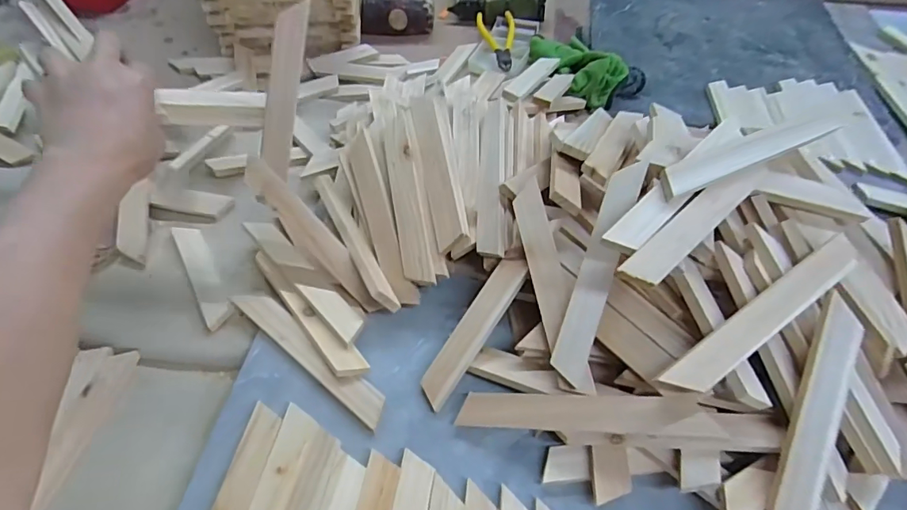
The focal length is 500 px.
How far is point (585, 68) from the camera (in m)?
0.685
